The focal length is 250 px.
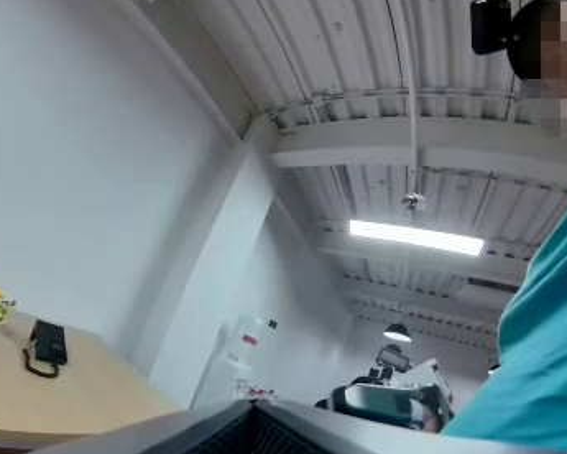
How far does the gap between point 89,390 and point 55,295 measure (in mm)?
754

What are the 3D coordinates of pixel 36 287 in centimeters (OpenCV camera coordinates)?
(-120.6, 23.6, 84.4)

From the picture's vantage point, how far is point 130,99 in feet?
4.165

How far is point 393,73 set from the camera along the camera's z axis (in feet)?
5.027

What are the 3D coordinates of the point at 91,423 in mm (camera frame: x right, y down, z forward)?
(-449, 450, 357)

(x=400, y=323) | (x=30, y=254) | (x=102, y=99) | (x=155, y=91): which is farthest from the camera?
(x=400, y=323)

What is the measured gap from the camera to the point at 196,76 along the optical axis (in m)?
1.534

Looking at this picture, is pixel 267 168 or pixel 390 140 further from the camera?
pixel 267 168

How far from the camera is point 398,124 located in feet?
5.756

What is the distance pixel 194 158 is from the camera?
68.91 inches

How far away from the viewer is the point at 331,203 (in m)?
3.057

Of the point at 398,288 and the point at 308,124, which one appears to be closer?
the point at 308,124

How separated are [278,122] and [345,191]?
1044mm

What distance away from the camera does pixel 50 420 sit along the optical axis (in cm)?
28.1

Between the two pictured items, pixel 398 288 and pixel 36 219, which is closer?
pixel 36 219

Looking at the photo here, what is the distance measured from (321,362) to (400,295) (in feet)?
6.290

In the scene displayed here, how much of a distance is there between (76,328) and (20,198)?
75.5 cm

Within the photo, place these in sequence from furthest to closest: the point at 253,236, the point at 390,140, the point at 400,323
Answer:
the point at 400,323 > the point at 253,236 > the point at 390,140

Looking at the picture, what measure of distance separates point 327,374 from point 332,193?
3642mm

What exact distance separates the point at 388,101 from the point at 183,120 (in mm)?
1437

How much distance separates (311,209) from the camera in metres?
3.333

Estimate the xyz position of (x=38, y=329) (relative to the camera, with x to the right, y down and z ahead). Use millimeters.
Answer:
(-821, 308, 544)

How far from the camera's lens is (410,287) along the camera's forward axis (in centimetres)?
419.7
